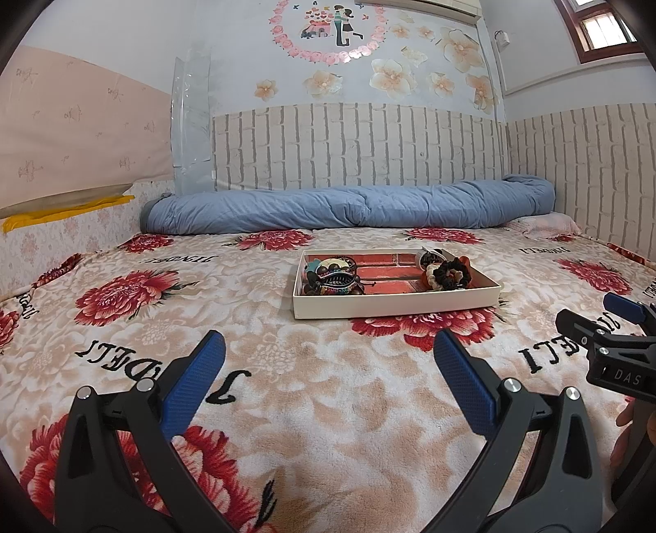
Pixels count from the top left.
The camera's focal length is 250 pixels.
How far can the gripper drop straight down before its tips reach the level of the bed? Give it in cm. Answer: 11.1
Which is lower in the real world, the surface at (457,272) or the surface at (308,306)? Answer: surface at (308,306)
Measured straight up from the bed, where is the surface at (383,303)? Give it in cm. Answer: 2.2
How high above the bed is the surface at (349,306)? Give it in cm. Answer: 2.0
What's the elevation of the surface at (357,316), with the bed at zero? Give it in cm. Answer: 0.0
